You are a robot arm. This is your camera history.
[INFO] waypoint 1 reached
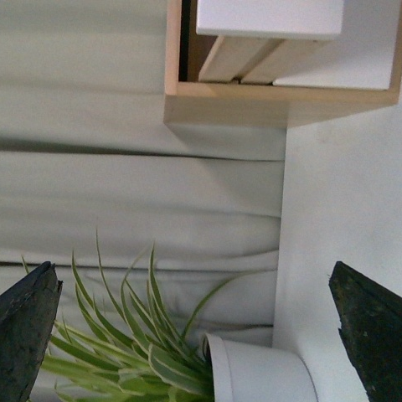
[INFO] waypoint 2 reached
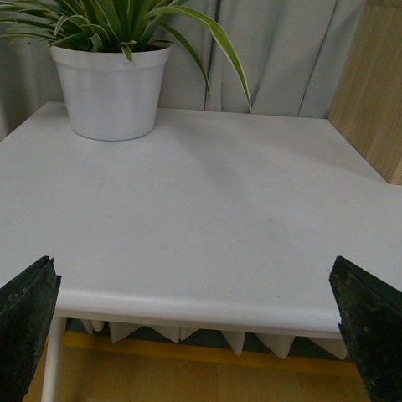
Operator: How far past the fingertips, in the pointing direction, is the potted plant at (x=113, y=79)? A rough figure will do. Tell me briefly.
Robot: Around 40 centimetres forward.
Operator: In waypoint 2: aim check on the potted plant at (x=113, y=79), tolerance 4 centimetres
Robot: No
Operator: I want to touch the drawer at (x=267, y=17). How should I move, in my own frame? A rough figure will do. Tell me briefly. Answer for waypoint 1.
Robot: The move is 5 centimetres right, 7 centimetres up and 12 centimetres forward.
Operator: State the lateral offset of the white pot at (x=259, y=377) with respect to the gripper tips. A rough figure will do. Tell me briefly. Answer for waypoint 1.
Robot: Approximately 12 centimetres right.
